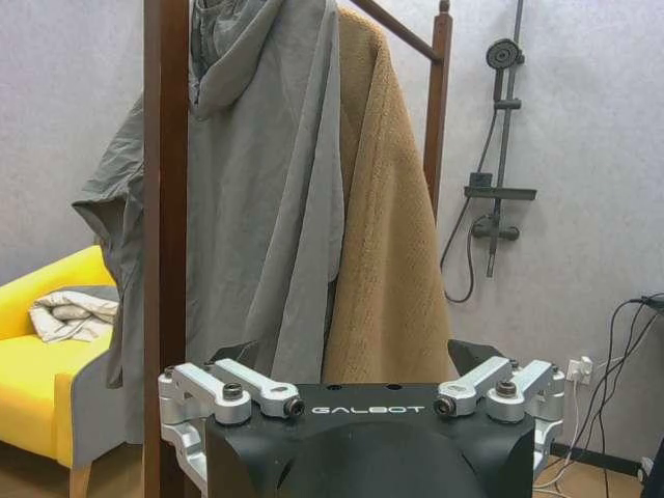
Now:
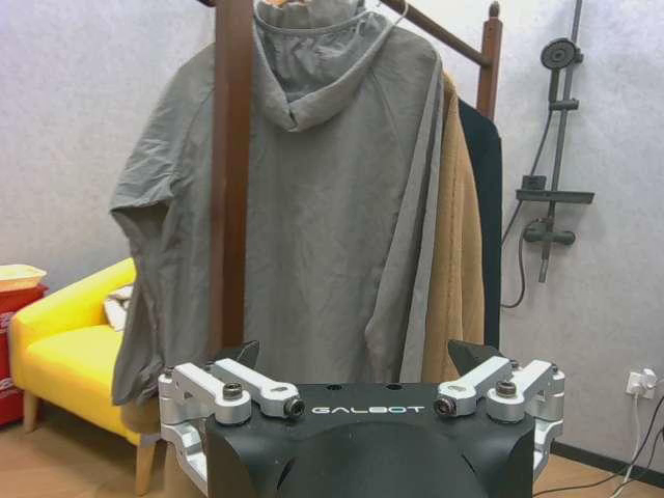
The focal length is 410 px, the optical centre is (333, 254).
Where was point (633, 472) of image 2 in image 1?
[573, 454]
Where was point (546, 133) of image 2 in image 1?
[491, 131]
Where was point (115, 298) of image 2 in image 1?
[43, 305]
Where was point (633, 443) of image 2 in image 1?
[572, 426]
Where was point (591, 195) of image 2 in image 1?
[534, 192]
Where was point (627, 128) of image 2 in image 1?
[564, 128]
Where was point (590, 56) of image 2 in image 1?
[531, 58]
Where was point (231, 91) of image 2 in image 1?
[165, 73]
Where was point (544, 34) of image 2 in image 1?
[488, 34]
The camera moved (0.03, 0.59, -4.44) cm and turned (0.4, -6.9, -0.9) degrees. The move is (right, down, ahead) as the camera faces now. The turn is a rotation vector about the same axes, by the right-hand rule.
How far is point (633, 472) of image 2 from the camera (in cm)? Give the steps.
Match in image 1: (573, 454)
Lens distortion: small
Without the rotation = (573, 454) rotated by (-0.4, 6.9, 0.9) degrees = (642, 479)
Disparity in x = 642 - 633 = 9 px, too small to triangulate
Depth ≈ 163.9 cm
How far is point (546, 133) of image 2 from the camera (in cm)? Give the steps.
Match in image 1: (491, 131)
Lens distortion: small
Without the rotation = (491, 131) rotated by (-0.4, 6.9, 0.9) degrees = (552, 130)
Disparity in x = 552 - 546 = 6 px, too small to triangulate
Depth ≈ 170.8 cm
